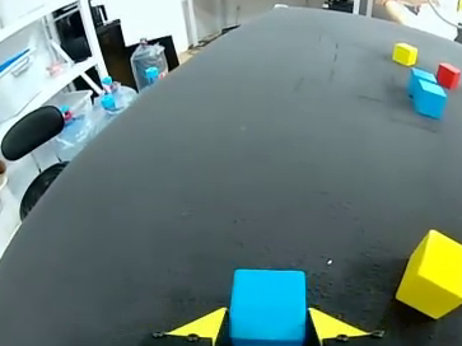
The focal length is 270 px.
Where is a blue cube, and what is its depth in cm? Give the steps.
Location: (267, 307)
Opposite edges: (229, 311), (306, 311)
Apparent size = 306 - 229 = 77 px
Physical size ≈ 3.1 cm
Distance from the camera = focal length × physical size / apparent size = 270 × 3.1 / 77 = 10.9 cm
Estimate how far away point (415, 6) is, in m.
1.494
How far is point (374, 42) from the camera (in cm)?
42.4
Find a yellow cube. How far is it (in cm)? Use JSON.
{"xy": [434, 286], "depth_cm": 10.4}
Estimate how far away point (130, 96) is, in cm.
112.3
